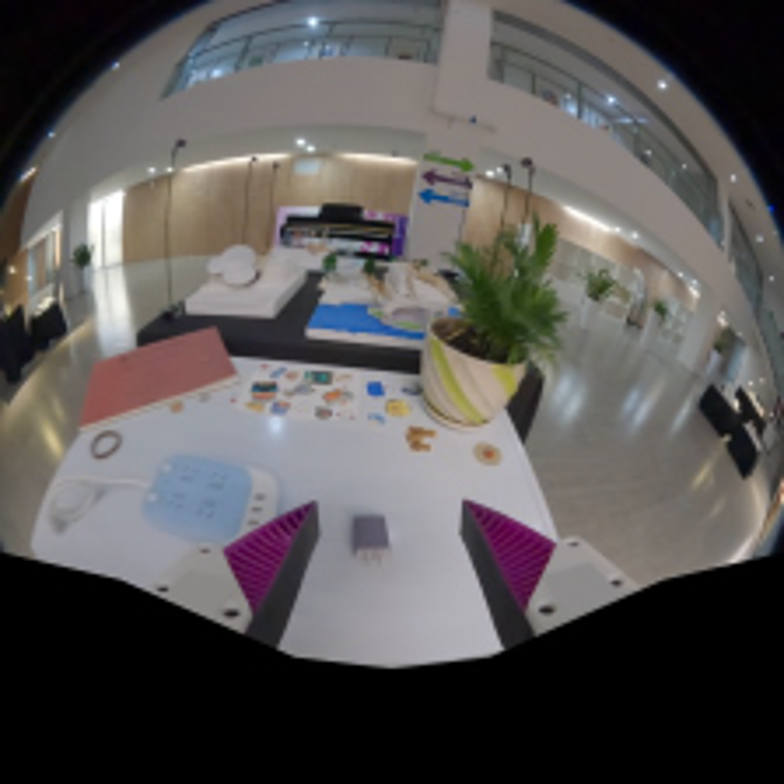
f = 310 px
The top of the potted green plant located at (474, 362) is 13.3 inches above the tabletop.
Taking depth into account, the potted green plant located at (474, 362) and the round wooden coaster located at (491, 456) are 6.6 inches apart.
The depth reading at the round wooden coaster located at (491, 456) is 19.0 inches.
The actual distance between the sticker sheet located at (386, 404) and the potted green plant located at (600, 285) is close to 200.0 inches.
